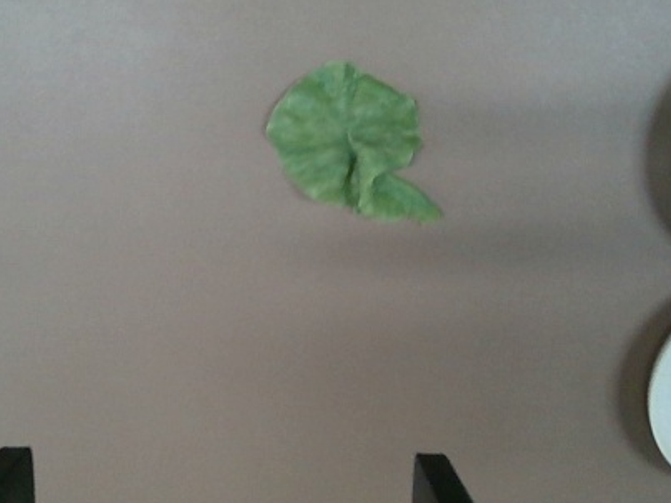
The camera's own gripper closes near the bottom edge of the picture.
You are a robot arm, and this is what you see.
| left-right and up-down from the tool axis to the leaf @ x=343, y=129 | right by 3 in; up by 5 in |
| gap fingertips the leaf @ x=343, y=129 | 15 in |
